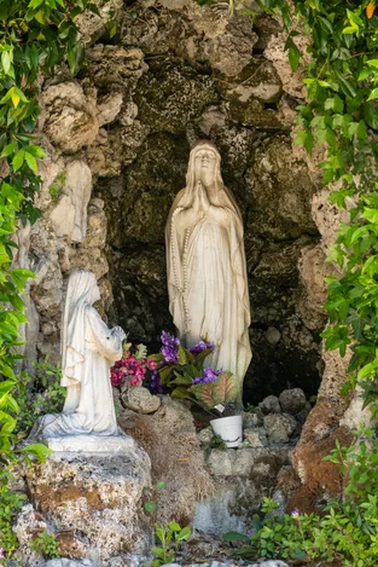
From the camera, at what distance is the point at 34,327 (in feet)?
27.2

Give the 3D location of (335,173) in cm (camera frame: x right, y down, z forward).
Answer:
(82, -62, 759)

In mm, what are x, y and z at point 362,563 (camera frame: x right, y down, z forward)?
(916, 1476, 7147)

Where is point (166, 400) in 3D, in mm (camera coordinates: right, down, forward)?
(-144, 737, 8501)

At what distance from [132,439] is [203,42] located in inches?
114

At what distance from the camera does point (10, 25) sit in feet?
24.7

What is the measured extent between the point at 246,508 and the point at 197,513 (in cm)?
32

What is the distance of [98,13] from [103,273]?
1929 mm

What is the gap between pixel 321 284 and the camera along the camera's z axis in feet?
29.5

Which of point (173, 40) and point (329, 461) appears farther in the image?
point (173, 40)

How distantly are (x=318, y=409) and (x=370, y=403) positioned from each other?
64cm

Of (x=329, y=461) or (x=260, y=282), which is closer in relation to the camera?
(x=329, y=461)

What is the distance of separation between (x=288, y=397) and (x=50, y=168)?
7.33 ft

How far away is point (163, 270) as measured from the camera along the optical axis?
9.58 m

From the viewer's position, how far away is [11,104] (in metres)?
7.48

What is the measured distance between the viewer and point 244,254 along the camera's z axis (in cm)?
914

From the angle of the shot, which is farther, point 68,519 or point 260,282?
point 260,282

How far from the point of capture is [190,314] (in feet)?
29.5

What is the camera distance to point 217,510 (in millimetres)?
8236

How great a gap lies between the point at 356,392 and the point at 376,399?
312mm

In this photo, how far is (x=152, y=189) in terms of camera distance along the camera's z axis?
9502mm
